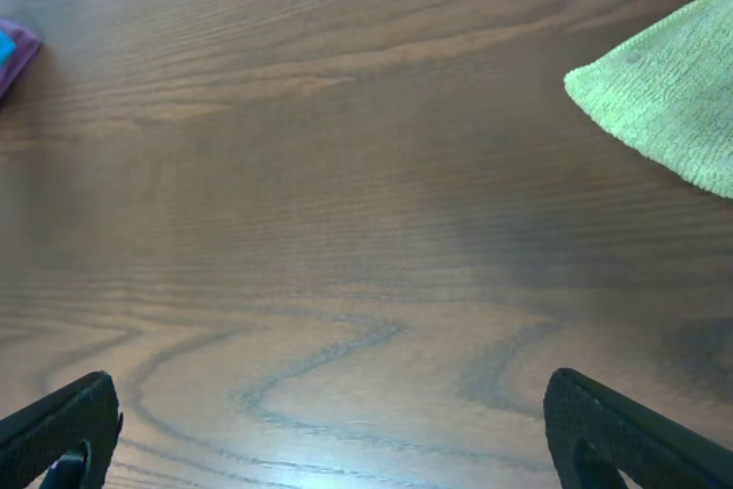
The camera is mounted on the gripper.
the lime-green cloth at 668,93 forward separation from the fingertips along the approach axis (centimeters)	16.3
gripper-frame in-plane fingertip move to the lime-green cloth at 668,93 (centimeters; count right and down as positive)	[17.4, -4.8]
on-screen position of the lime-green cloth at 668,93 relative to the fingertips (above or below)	above
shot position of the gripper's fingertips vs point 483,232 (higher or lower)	lower
